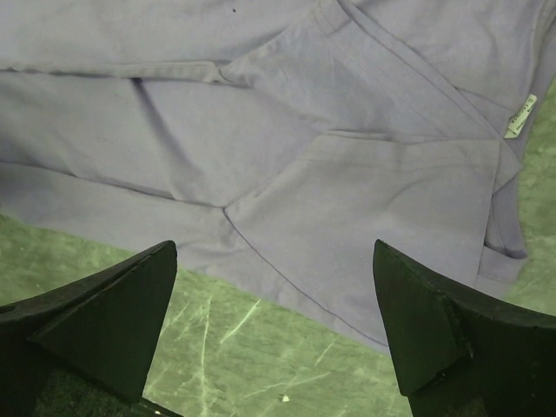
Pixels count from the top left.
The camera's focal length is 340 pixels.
Between the spot at pixel (393,351) and the spot at pixel (442,321), which is at greater depth? Answer in a sentence.
I'd go with the spot at pixel (393,351).
Please verify whether the lens is less than 40cm from the spot at pixel (360,253). Yes or no?
Yes.
What is the depth value of the spot at pixel (329,165) (centimeters)? Answer in a sentence.
The camera is 27.5cm from the spot at pixel (329,165).
